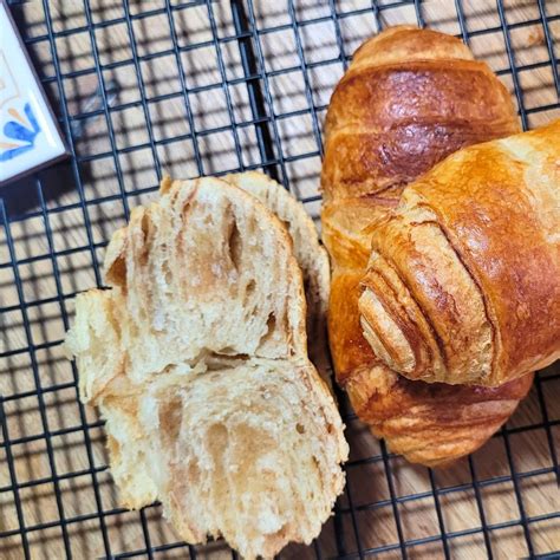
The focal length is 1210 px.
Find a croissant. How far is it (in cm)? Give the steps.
Pixel: (368, 186)
Endpoints: (399, 26), (410, 458)
Apparent size = √((410 - 399)² + (458 - 26)²) = 432 px
Real size ≈ 12.5 cm
Depth = focal length · real size / apparent size = 1210 · 12.5 / 432 = 35.0 cm
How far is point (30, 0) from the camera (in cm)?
39.3
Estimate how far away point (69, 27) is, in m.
0.40
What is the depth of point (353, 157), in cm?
35.0
